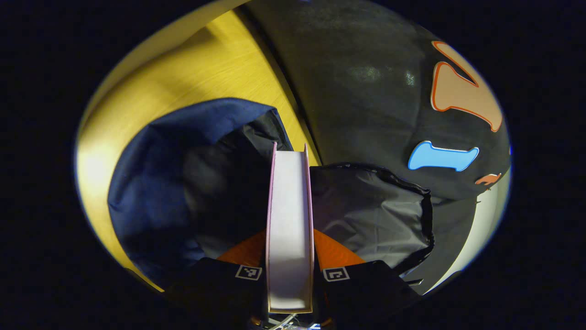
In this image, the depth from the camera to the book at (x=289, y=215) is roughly 0.094 meters.
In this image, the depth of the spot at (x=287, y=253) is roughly 0.079 meters.
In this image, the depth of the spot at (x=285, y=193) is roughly 0.104 meters.
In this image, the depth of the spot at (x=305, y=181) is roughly 0.111 meters.
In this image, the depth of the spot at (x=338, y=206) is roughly 0.174 meters.
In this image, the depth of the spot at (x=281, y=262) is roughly 0.076 meters.
